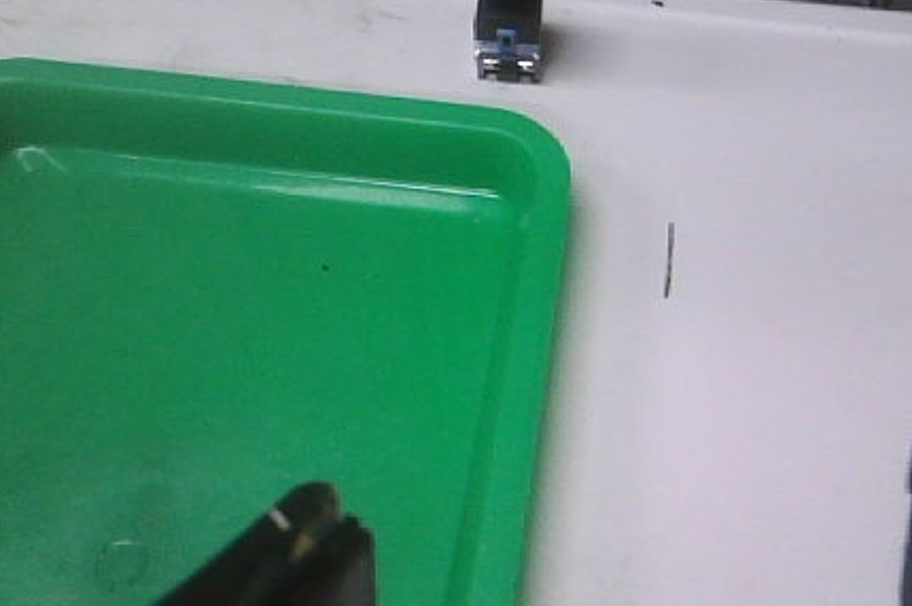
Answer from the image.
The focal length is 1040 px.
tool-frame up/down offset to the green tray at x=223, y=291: Down by 3.2 inches
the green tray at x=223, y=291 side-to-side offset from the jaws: Left by 6.1 inches
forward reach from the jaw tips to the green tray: 11.0 inches
